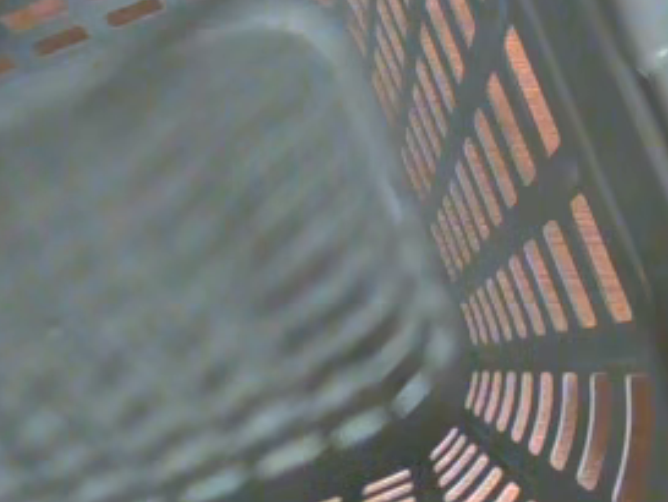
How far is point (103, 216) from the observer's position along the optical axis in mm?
380

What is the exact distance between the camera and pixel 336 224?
1.205 feet

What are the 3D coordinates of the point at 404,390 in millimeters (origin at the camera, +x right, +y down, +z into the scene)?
(32, 63, 355)

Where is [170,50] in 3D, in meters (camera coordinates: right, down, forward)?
(-0.077, -0.095, 0.385)

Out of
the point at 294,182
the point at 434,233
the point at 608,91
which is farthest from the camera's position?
the point at 294,182

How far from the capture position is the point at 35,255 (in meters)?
0.38

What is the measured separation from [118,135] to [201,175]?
0.148 ft

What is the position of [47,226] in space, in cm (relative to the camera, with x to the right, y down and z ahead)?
(-13.5, -1.1, 38.3)

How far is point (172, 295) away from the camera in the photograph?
372 mm

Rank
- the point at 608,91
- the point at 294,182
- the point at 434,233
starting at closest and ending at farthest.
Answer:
the point at 608,91, the point at 434,233, the point at 294,182

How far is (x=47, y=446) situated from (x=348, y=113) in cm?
20.7

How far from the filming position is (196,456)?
362mm

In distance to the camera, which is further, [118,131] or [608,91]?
[118,131]

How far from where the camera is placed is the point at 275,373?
362mm

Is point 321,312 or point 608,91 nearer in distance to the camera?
point 608,91

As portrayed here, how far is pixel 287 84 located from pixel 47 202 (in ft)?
0.42

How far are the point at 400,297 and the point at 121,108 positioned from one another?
160 millimetres

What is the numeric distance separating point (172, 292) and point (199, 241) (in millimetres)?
27

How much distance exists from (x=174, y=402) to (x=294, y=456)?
60 millimetres

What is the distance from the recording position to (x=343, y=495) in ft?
1.14

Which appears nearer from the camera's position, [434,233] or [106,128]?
[434,233]

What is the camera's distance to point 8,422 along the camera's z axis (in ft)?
1.22

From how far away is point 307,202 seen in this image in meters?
0.37
